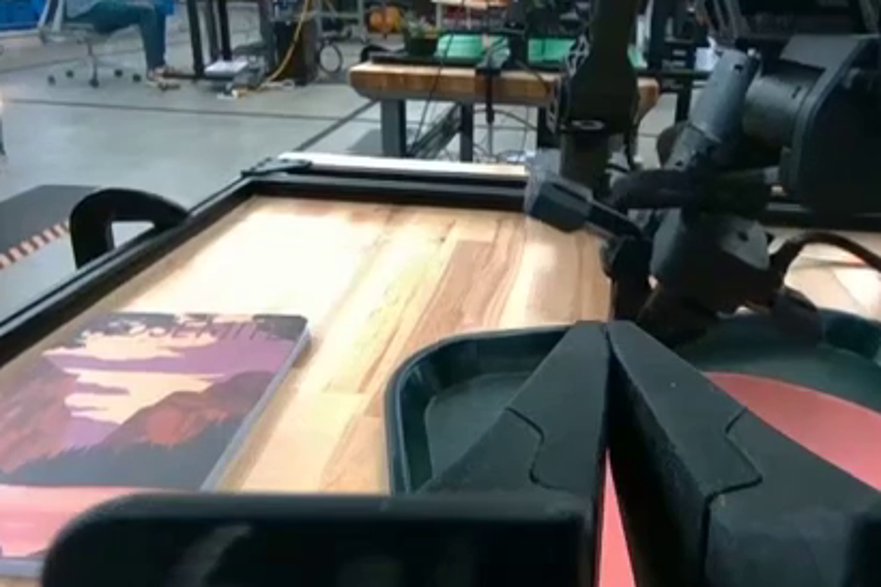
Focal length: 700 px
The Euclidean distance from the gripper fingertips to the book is 0.380 m.
